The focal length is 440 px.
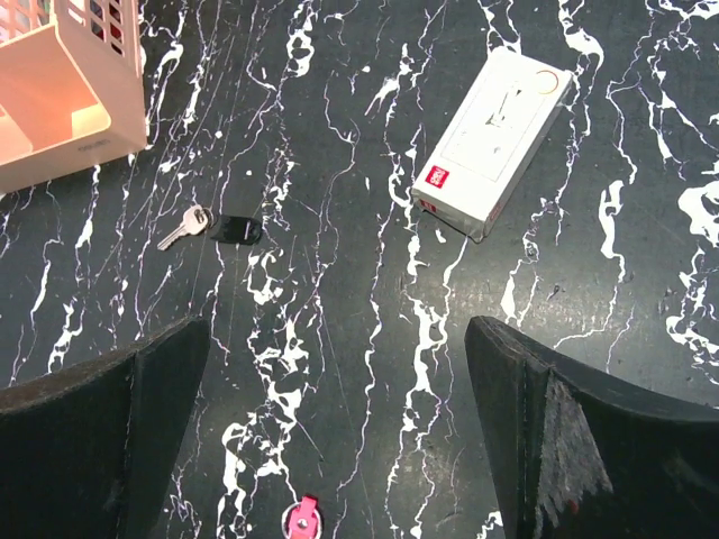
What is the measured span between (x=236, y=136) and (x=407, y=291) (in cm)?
19.7

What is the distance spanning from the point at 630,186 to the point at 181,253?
340mm

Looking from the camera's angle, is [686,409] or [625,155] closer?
[686,409]

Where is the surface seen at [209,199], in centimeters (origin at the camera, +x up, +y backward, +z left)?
(6.3, -37.1, 12.7)

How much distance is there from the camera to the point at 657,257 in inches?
10.92

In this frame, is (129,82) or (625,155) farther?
(129,82)

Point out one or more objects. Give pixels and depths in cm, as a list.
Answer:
- small white rectangular box [493,147]: 27.9 cm
- keys [182,228]: 37.1 cm
- orange slotted organiser [67,91]: 39.2 cm

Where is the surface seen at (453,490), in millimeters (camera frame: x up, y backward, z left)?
(-142, -289, -61)

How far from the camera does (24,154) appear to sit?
1.236 feet

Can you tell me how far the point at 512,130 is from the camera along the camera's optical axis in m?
0.28

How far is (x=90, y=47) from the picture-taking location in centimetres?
35.0

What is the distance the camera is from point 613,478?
0.07m

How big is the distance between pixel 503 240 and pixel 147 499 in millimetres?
261

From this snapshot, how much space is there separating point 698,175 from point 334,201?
0.24 meters

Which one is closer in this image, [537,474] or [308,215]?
[537,474]

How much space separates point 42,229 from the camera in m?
0.41

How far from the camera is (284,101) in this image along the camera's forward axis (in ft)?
1.20

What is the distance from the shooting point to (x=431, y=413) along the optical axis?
29.9 cm
